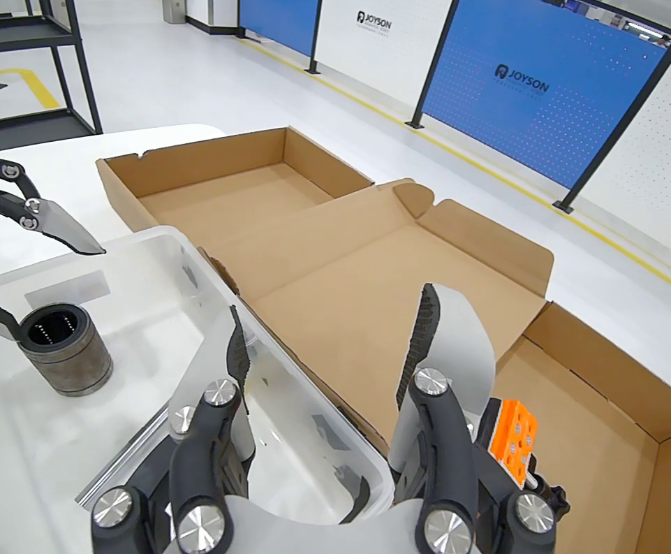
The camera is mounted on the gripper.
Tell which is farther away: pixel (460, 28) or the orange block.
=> Pixel (460, 28).
